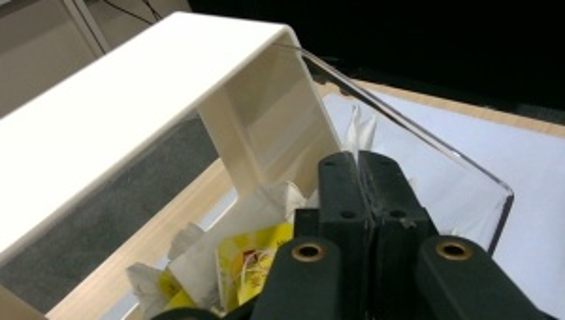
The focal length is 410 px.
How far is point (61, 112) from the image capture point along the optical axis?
0.456 ft

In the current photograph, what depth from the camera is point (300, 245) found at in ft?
0.24

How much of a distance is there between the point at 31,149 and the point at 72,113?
0.02m

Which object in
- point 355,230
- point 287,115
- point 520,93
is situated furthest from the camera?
point 520,93

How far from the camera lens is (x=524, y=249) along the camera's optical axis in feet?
1.06

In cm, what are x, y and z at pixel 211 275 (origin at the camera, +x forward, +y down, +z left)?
(15.5, 4.3, 2.6)

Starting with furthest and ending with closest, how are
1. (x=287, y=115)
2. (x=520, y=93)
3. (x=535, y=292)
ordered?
(x=520, y=93) > (x=535, y=292) > (x=287, y=115)

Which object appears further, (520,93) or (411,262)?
(520,93)

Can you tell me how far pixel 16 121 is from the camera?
0.14 m

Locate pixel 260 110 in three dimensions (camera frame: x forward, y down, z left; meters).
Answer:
(0.191, -0.023, 0.010)

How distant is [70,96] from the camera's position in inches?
5.70

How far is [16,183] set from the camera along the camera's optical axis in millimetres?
116

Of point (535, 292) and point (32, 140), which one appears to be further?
point (535, 292)

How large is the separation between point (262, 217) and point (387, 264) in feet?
0.27

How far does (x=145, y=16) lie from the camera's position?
153.5cm

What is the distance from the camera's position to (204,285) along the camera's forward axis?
0.509 ft

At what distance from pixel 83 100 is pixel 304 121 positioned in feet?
0.27

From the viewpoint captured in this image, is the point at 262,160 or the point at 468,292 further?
the point at 262,160

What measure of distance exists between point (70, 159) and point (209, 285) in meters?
0.07

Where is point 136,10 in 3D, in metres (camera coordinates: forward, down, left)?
(1.500, -0.536, 0.518)

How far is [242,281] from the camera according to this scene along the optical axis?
145mm

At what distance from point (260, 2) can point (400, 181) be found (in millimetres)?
1295
